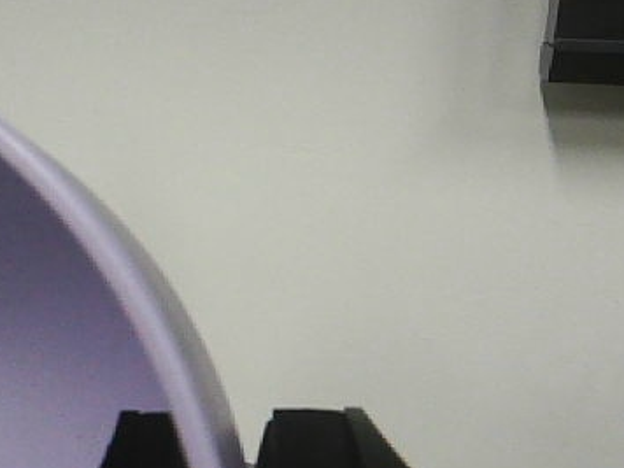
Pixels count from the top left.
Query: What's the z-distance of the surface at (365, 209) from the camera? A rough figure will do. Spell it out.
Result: Sixty-two centimetres.
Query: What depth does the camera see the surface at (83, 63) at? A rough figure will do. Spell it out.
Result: Sixty-two centimetres.
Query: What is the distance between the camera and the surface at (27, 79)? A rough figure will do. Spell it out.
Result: Sixty-three centimetres.
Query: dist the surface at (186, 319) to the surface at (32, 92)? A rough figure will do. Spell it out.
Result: Fifty-nine centimetres.
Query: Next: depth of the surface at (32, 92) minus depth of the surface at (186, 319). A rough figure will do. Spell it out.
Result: Fifty-four centimetres.
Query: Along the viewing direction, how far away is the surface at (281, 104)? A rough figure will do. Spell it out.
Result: Sixty-one centimetres.
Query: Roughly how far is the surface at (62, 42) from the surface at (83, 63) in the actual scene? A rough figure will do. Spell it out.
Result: Two centimetres.
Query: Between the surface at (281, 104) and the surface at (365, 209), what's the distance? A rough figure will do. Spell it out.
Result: Ten centimetres.
